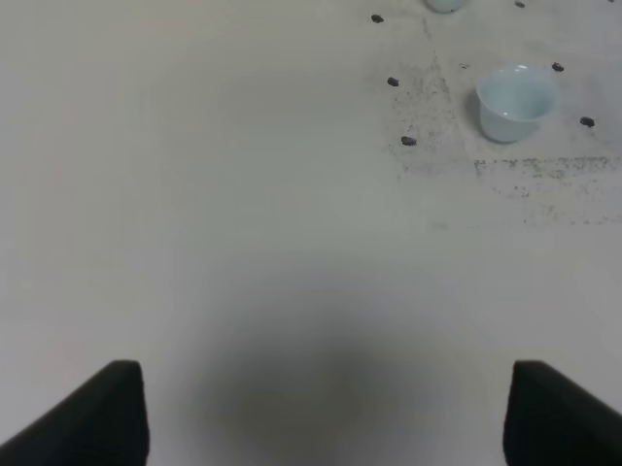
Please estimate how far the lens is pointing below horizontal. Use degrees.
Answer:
~57 deg
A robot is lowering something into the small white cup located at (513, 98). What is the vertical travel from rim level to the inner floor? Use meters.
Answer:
~0.028 m
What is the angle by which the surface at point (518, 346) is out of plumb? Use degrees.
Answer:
~90 deg
